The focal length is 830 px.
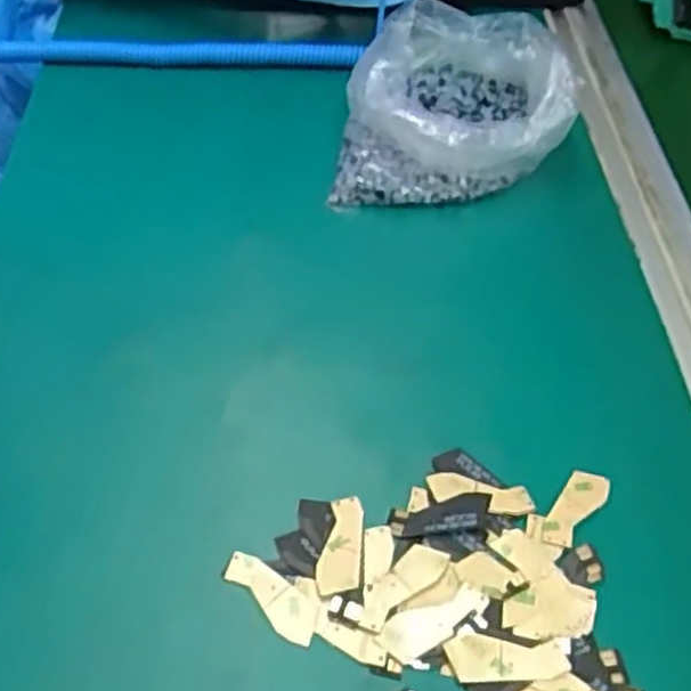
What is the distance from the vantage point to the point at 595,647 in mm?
268

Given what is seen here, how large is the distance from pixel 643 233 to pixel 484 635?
22.1 cm

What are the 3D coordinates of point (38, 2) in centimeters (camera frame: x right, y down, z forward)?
(-18.1, -20.2, 48.3)

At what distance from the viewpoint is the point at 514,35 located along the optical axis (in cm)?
43.5

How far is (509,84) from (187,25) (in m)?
0.21

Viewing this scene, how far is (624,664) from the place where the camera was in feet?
0.87

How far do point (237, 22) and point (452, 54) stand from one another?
0.15 m

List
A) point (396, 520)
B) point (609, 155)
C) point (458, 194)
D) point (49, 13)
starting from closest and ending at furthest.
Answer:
point (396, 520) < point (458, 194) < point (609, 155) < point (49, 13)

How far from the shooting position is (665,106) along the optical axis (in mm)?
588

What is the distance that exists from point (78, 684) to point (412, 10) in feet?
1.21

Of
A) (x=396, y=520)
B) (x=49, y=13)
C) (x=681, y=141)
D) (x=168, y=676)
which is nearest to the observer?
(x=168, y=676)

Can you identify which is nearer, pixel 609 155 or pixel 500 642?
pixel 500 642

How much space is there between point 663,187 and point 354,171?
0.17 metres

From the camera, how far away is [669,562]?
28.9 centimetres

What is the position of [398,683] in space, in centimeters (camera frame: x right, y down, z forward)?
(1.6, 10.4, 25.9)

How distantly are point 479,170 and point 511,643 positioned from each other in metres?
0.22

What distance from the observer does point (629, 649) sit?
0.878 feet

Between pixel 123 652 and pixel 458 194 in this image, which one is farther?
pixel 458 194

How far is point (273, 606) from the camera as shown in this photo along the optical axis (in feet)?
0.90

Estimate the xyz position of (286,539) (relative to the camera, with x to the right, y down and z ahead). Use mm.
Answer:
(-20, 66, 287)

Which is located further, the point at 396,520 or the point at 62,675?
the point at 396,520

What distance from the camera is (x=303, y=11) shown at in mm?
513

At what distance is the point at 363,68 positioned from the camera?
1.407ft
